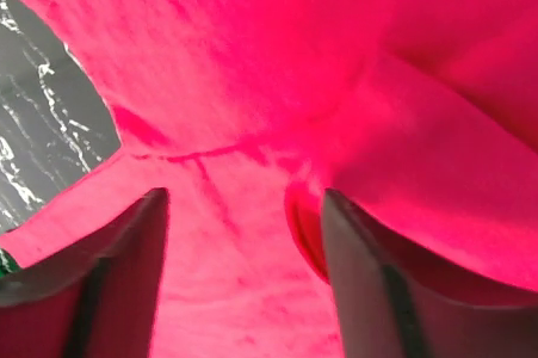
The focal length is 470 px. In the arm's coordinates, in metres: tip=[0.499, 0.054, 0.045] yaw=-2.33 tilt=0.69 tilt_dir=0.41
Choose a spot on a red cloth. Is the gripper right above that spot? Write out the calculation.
Red cloth: pixel (389, 26)
Going straight down, the gripper lands at: (295, 152)
Offset right in the picture ~ 0.027 m
Offset up in the picture ~ 0.054 m
Picture right, in the arm's axes = (cos(yaw), sin(yaw)) = (cos(-2.33), sin(-2.33)) = (-0.688, -0.725)
Picture up, in the arm's axes = (-sin(yaw), cos(yaw)) = (0.725, -0.688)
Move = offset right * picture right + offset up * picture up = 0.027 * (-0.688, -0.725) + 0.054 * (0.725, -0.688) = (0.021, -0.057) m
New position = tip + move = (0.499, 0.054) + (0.021, -0.057) = (0.520, -0.003) m
Distance to move = sqrt(0.021**2 + (-0.057)**2) = 0.061 m
Lined up (within 0.02 m)? 0.061 >= 0.02, so no
